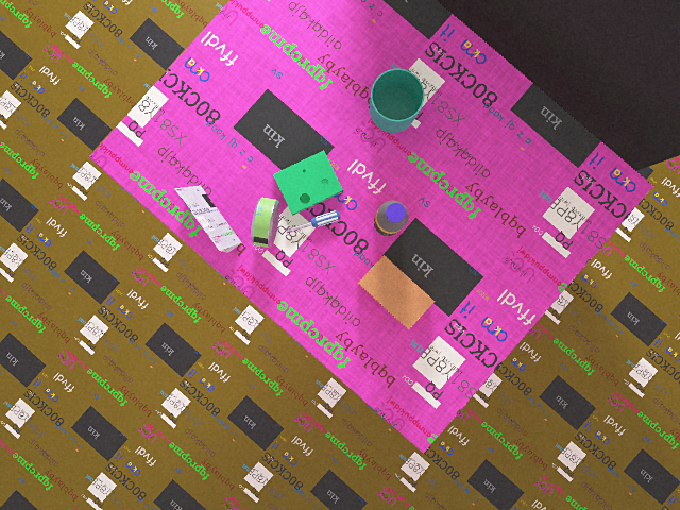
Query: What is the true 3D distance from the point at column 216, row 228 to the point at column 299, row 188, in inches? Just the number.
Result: 6
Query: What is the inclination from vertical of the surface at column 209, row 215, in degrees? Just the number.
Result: 21
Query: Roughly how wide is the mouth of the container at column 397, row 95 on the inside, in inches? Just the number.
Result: 3
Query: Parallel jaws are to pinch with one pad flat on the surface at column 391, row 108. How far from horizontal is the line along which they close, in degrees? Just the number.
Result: 90
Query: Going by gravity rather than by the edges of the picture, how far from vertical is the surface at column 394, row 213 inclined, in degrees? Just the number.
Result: 89
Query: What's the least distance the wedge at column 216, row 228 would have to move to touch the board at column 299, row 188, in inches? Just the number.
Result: 4
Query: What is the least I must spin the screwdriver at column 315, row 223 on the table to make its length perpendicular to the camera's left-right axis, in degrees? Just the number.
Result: 74
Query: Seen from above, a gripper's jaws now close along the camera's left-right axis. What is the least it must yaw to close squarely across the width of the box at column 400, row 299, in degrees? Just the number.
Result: 46
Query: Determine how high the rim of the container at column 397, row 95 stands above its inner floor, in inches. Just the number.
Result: 3
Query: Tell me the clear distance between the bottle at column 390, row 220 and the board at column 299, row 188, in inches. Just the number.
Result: 3
